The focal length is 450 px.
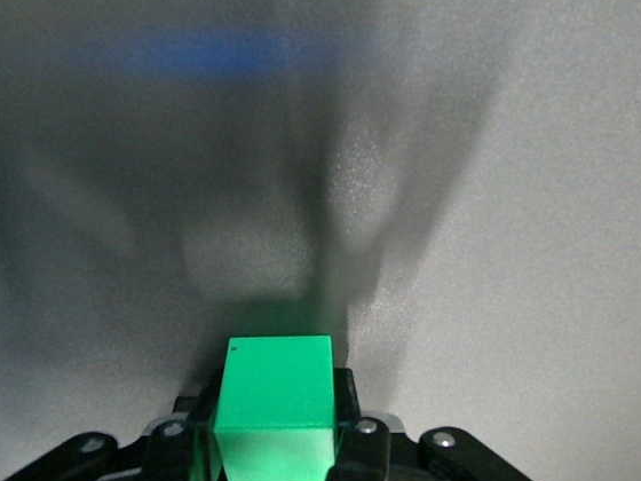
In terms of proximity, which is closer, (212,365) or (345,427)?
(345,427)

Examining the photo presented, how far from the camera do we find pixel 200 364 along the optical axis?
159 mm

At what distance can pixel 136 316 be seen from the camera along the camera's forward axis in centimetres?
14.4

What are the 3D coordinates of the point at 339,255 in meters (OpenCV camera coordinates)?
(0.005, 0.005, 0.132)

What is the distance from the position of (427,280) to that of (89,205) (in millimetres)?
100

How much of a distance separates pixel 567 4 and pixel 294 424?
0.122 m

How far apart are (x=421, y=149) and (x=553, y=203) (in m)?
0.041

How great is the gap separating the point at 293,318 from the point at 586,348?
0.340 ft

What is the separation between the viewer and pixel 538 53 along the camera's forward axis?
4.03 inches

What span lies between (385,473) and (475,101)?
3.45 inches

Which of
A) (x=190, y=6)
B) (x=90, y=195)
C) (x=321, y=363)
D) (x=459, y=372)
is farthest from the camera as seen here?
(x=459, y=372)

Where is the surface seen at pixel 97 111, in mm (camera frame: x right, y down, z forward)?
(-54, -31, 107)

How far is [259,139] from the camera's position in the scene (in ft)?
0.366

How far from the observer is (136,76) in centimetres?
10.3

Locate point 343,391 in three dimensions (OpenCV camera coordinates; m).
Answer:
(0.007, 0.048, 0.140)

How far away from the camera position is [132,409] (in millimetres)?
171

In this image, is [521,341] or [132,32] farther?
[521,341]

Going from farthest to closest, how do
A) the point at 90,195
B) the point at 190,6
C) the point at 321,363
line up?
the point at 321,363 > the point at 90,195 > the point at 190,6

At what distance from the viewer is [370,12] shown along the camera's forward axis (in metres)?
0.095

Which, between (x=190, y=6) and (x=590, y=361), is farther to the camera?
(x=590, y=361)

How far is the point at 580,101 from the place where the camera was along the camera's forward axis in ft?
0.348

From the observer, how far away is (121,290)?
0.138 meters

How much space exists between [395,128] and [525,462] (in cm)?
17.7
